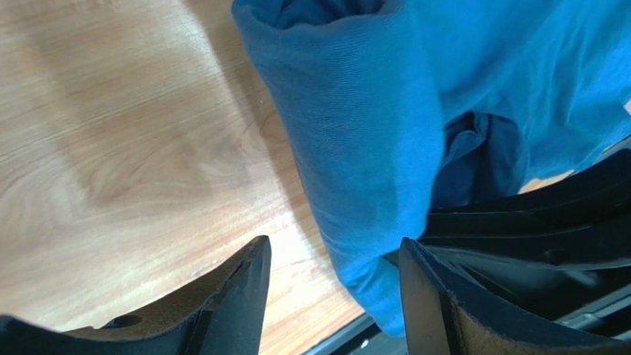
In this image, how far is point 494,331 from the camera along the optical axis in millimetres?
64

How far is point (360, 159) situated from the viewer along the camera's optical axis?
0.458 ft

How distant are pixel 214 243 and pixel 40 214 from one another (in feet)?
0.215

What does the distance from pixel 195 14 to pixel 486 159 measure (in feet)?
0.552

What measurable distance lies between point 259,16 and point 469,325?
0.107 metres

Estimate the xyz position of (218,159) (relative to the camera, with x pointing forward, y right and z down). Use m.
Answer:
(0.157, -0.037, -0.007)

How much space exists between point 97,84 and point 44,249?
0.062m

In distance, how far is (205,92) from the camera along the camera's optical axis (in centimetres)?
14.2

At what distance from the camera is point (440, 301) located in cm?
8.7

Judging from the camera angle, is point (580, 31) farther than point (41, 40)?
Yes

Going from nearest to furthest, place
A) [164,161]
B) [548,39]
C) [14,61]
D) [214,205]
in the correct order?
1. [14,61]
2. [164,161]
3. [214,205]
4. [548,39]

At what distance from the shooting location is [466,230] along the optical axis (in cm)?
19.1

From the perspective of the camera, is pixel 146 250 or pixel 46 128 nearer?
pixel 46 128

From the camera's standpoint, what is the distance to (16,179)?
125mm

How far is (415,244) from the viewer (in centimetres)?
13.2

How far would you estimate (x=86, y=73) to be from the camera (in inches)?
4.76

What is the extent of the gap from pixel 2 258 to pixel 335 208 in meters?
0.114

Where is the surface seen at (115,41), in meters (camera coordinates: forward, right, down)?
(0.121, -0.058, -0.039)

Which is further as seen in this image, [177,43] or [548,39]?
[548,39]

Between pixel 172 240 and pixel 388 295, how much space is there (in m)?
0.112

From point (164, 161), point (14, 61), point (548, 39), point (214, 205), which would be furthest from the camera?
point (548, 39)

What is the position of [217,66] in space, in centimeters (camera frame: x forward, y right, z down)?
(13.9, -3.3, -3.7)

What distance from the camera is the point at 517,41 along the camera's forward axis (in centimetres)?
19.5
